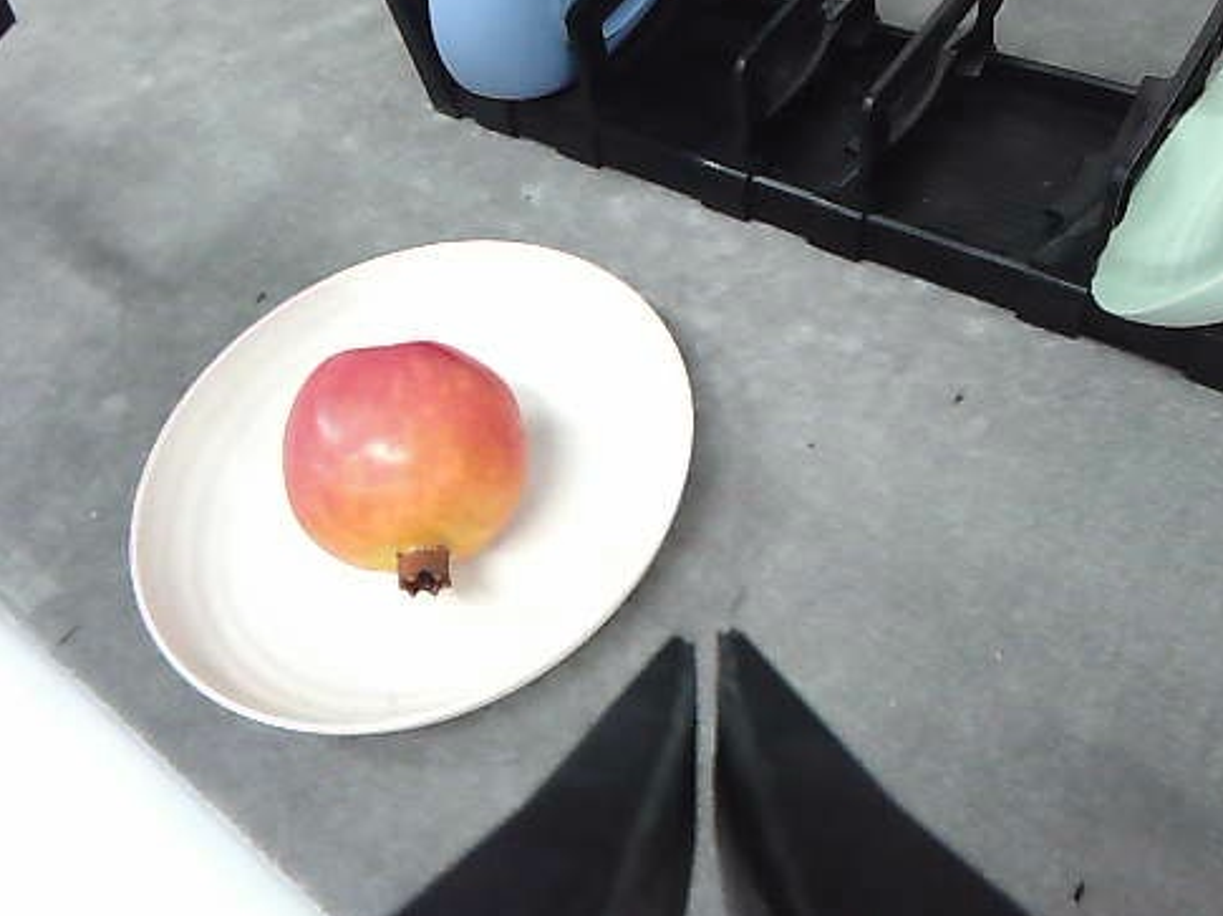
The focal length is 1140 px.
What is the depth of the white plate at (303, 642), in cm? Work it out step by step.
Physical size ≈ 19.9 cm
Opposite edges: (145, 622), (679, 355)
Size in pixels = √((679 − 145)² + (622 − 355)²) = 597 px
Depth = focal length × physical size / size in pixels = 1140 × 19.9 / 597 = 38.0 cm
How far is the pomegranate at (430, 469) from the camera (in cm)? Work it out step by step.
Physical size ≈ 7.7 cm
Opposite edges: (295, 402), (513, 511)
Size in pixels = √((513 − 295)² + (511 − 402)²) = 244 px
Depth = focal length × physical size / size in pixels = 1140 × 7.7 / 244 = 36.0 cm
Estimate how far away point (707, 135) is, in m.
0.495
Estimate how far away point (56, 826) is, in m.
0.369
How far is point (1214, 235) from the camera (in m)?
0.400
